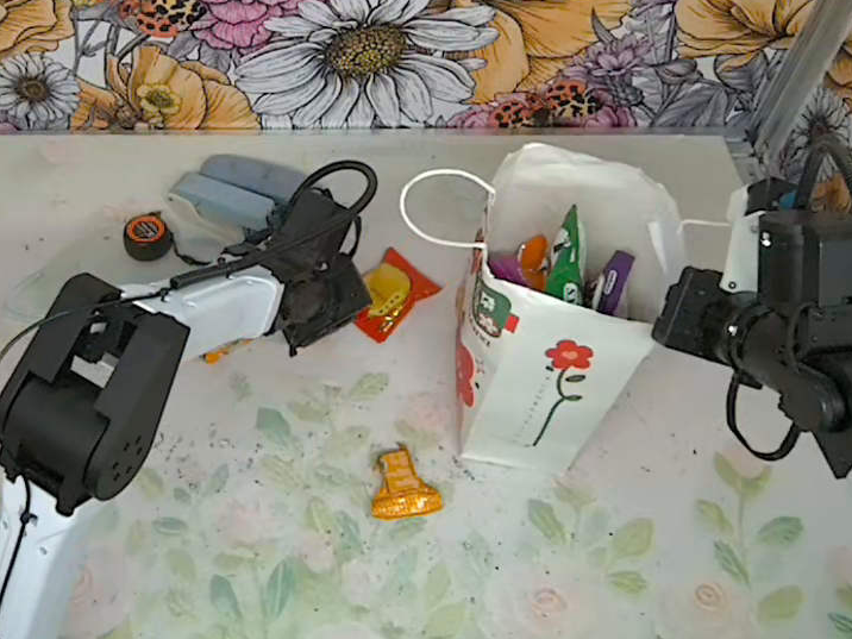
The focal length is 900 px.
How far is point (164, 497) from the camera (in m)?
0.908
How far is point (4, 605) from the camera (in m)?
0.617
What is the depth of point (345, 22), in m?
1.130
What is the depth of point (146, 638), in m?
0.825
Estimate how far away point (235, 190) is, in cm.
109.8
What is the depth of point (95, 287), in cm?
62.3
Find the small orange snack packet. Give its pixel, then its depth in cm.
(400, 493), 90.0 cm
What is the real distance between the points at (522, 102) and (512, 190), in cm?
37.4
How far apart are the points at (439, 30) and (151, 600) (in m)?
0.738
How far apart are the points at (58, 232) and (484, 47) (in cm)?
59.2
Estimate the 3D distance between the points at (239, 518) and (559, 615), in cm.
31.6
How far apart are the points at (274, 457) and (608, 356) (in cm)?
35.9
